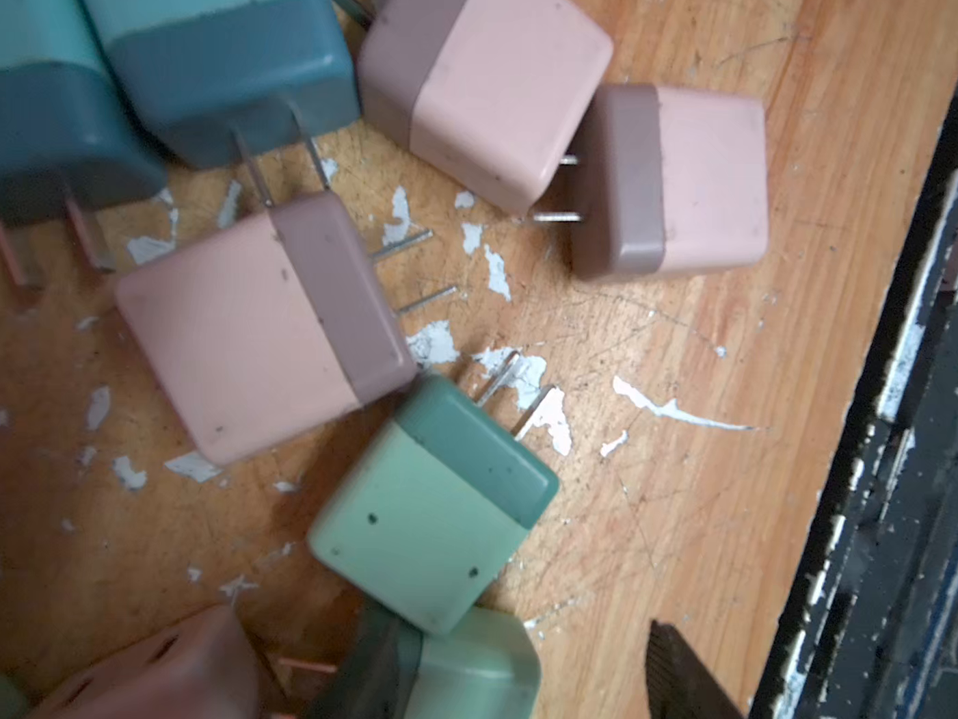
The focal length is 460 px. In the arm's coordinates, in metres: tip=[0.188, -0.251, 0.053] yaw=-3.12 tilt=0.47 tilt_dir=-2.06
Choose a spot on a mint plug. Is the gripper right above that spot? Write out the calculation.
Mint plug: at (465, 707)
Where the gripper would land: (484, 564)
Error right in the picture ≈ -0.009 m
Error up in the picture ≈ -0.021 m
Picture right, in the arm's axes = (cos(yaw), sin(yaw)) = (cos(-3.12), sin(-3.12)) = (-1.000, -0.022)
Picture up, in the arm's axes = (-sin(yaw), cos(yaw)) = (0.022, -1.000)
Move = error right * picture right + error up * picture up = -0.009 * (-1.000, -0.022) + (-0.021) * (0.022, -1.000) = (0.009, 0.021) m
Goal = tip + move = (0.188, -0.251) + (0.009, 0.021) = (0.197, -0.230) m
Distance to move = sqrt(0.009^2 + 0.021^2) = 0.023 m
Lined up (within 0.02 m)? 0.023 >= 0.02, so no
